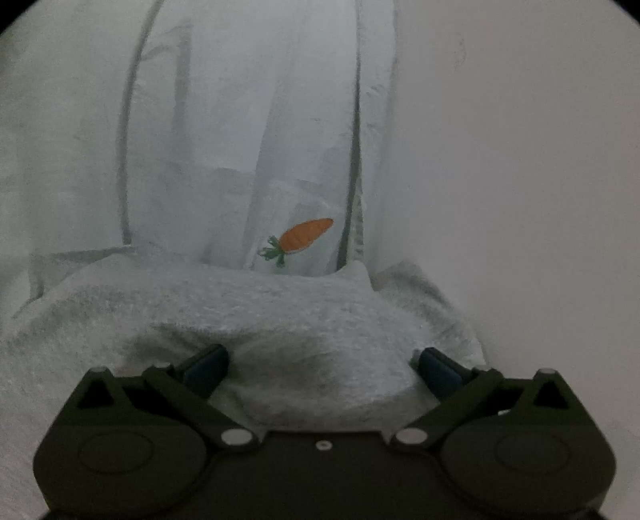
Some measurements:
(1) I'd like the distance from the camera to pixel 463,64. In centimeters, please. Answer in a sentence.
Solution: The range from the camera to pixel 463,64 is 13.3 centimeters.
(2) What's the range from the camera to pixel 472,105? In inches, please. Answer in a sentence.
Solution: From the lens, pixel 472,105 is about 5.4 inches away.
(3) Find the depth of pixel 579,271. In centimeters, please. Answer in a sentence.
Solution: The distance between the lens and pixel 579,271 is 10.5 centimeters.
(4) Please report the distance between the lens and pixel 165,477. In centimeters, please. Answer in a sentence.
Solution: Relative to the camera, pixel 165,477 sits at a depth of 4.1 centimeters.
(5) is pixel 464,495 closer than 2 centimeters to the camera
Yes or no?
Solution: No.
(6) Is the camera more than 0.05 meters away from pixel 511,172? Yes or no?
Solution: Yes.
